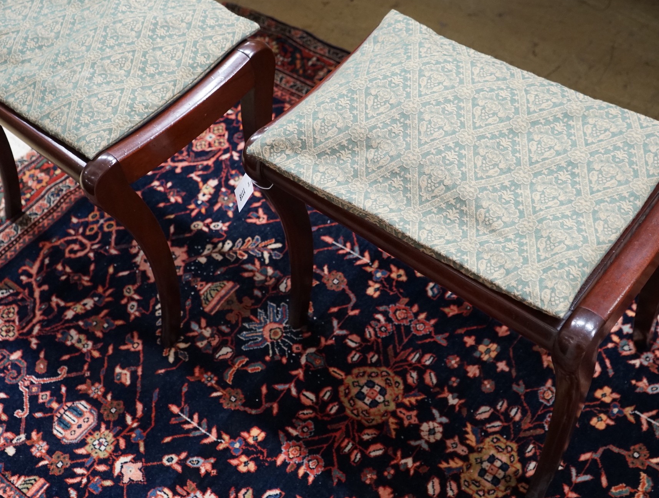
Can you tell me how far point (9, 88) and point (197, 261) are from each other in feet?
1.92

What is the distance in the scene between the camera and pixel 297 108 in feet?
4.07

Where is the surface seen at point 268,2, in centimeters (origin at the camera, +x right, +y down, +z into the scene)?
(-19, -78, 231)

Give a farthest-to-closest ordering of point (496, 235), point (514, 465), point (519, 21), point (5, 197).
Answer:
point (519, 21)
point (5, 197)
point (514, 465)
point (496, 235)

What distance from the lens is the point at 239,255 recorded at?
1.76m

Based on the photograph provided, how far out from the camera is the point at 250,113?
1530 millimetres

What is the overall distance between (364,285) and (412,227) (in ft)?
1.95

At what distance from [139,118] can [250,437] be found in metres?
0.66

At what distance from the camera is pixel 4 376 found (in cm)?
160

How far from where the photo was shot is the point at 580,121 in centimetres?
119

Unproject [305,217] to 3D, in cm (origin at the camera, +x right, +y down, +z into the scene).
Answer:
(-5, -6, 141)

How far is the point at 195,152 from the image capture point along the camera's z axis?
1.94m

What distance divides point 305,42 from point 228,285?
84cm

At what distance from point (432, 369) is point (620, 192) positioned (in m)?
0.60

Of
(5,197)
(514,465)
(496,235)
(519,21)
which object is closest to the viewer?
(496,235)

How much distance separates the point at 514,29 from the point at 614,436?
1243 millimetres

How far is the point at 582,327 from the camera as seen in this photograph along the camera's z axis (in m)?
0.99

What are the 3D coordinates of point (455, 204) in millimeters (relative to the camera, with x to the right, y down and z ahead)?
(191, -68, 1115)

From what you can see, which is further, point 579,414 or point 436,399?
point 436,399

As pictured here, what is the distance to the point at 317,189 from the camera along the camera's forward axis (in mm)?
1160

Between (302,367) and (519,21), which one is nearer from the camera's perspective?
(302,367)

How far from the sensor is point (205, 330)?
164 cm
